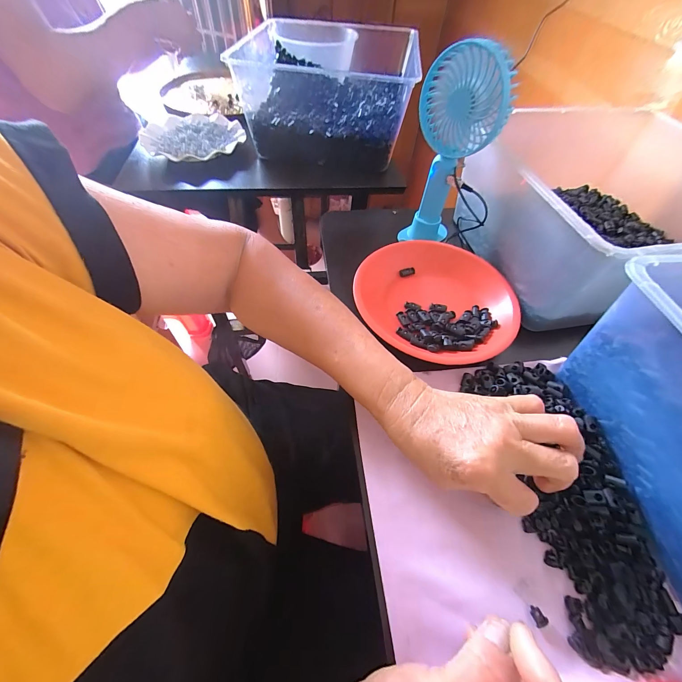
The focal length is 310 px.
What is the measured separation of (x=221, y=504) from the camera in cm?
21.2

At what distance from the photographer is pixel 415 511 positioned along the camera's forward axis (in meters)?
0.26

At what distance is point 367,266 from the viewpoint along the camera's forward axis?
40.7cm

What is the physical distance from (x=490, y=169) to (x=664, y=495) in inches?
16.48

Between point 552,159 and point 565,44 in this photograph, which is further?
point 565,44

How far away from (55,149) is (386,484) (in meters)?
0.33

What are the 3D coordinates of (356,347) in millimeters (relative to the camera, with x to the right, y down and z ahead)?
(14, 6, 272)

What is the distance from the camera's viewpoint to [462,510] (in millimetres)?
259

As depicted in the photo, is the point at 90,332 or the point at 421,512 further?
the point at 421,512

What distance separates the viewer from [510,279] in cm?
39.1

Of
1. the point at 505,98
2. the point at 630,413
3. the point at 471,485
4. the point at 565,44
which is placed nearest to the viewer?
the point at 471,485

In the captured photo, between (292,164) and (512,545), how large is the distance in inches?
24.73

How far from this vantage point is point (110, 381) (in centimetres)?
16.5

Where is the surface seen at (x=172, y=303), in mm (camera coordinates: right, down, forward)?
(-143, -32, 260)

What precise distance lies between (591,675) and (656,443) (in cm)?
16.5

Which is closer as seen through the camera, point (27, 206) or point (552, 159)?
point (27, 206)

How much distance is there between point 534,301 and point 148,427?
0.40 meters

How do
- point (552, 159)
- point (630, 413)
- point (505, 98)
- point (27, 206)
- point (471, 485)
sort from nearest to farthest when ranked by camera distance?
point (27, 206)
point (471, 485)
point (630, 413)
point (505, 98)
point (552, 159)

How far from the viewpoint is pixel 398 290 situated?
1.385 feet

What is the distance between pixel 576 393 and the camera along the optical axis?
303 mm

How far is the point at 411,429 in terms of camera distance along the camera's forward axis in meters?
0.24

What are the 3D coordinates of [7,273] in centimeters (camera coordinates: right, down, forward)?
(-15.6, -3.2, 14.3)

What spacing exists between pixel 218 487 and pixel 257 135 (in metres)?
0.59
